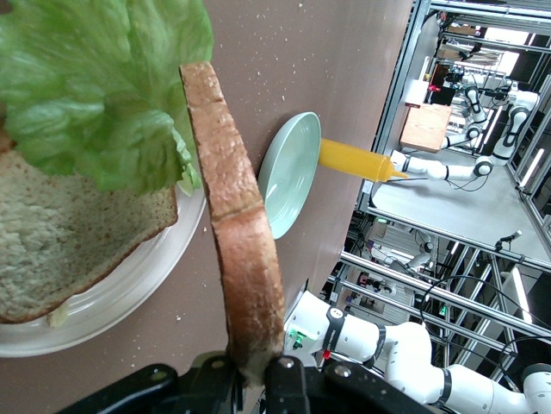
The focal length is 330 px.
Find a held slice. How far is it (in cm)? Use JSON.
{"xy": [237, 232], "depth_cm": 9.8}
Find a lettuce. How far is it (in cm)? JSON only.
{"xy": [95, 87], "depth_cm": 14.2}
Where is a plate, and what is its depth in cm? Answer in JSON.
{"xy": [120, 293], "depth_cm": 25.2}
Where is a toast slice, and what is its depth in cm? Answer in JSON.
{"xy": [69, 251], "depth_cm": 19.1}
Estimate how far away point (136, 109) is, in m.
0.154
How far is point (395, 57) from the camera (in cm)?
118.7
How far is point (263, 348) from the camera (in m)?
0.105
